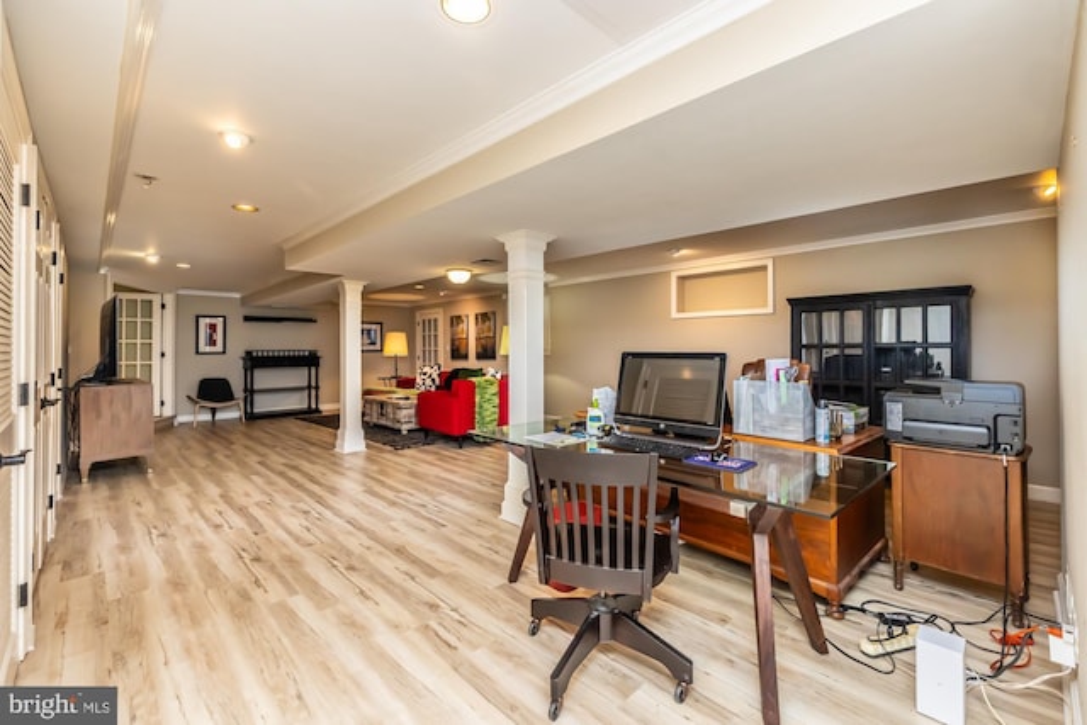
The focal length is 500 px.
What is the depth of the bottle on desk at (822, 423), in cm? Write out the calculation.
Edges: (822, 402), (822, 445)
True size ≈ 21.6 cm
Apparent size = 445 − 402 = 43 px
Depth = focal length × true size ÷ apparent size = 500 × 21.6 ÷ 43 = 251.2 cm
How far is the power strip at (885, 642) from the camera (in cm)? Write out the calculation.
Edges: (858, 648), (917, 631)
True size ≈ 23.9 cm
Apparent size = √((917 − 858)² + (648 − 631)²) = 61 px
Depth = focal length × true size ÷ apparent size = 500 × 23.9 ÷ 61 = 195.9 cm
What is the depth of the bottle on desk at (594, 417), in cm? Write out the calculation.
Edges: (596, 397), (594, 436)
True size ≈ 21.2 cm
Apparent size = √((596 − 594)² + (436 − 397)²) = 39 px
Depth = focal length × true size ÷ apparent size = 500 × 21.2 ÷ 39 = 271.8 cm
